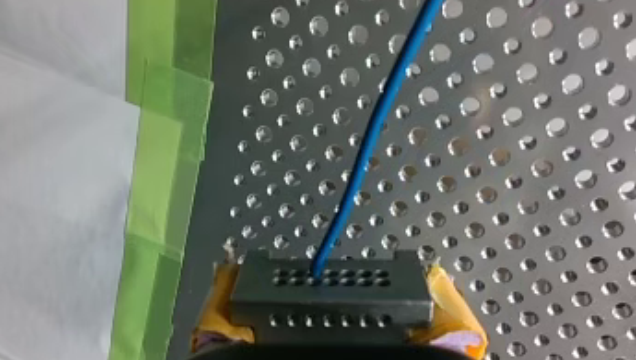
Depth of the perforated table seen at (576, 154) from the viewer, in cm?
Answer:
26.1 cm
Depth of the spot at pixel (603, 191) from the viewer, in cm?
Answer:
26.0 cm
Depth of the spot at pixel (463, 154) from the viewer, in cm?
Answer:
27.3 cm
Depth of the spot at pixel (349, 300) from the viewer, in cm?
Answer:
10.9 cm
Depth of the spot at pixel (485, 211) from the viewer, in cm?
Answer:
27.9 cm
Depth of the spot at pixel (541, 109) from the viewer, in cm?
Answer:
25.7 cm
